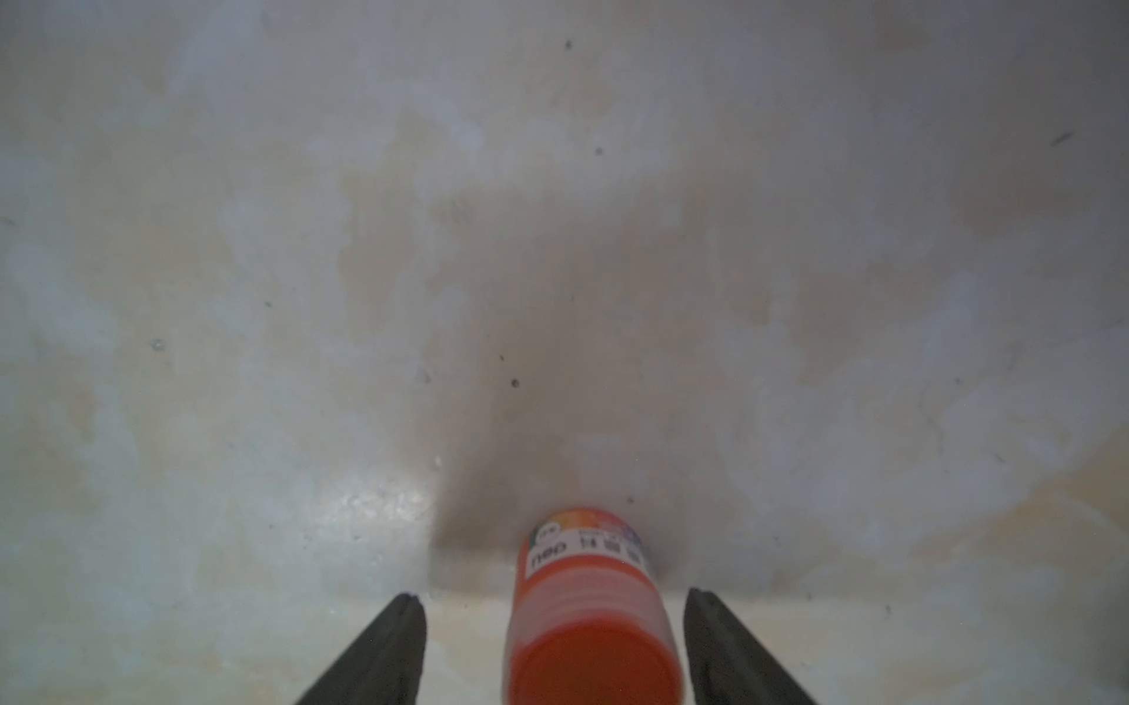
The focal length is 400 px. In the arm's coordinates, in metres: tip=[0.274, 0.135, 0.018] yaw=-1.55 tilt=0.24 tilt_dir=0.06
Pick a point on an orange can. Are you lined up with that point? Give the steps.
Orange can: at (590, 640)
Going straight down, the gripper lands at: (559, 599)
Gap right in the image: about 0.006 m
Gap up in the image: about 0.011 m, ignoring height (the point only appears below the landing spot because of the viewpoint)
Image right, in the arm's axes = (cos(yaw), sin(yaw)) = (cos(-1.55), sin(-1.55)) = (0.021, -1.000)
Image up, in the arm's axes = (-sin(yaw), cos(yaw)) = (1.000, 0.021)
Move = gap right * image right + gap up * image up = 0.006 * (0.021, -1.000) + 0.011 * (1.000, 0.021) = (0.011, -0.006) m
Goal = tip + move = (0.274, 0.135) + (0.011, -0.006) = (0.285, 0.129) m
Length of the move = sqrt(0.011^2 + (-0.006)^2) = 0.013 m
Lined up (within 0.02 m)? 0.013 < 0.02, so yes
